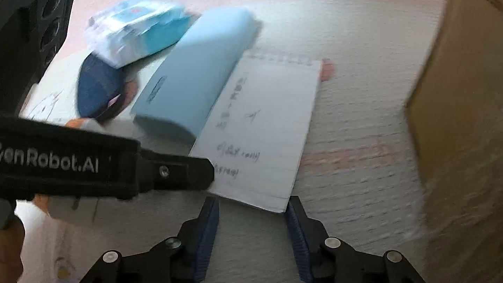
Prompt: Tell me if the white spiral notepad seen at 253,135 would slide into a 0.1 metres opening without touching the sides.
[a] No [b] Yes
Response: [b] Yes

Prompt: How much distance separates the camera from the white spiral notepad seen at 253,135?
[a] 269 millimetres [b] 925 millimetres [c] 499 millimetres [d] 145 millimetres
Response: [d] 145 millimetres

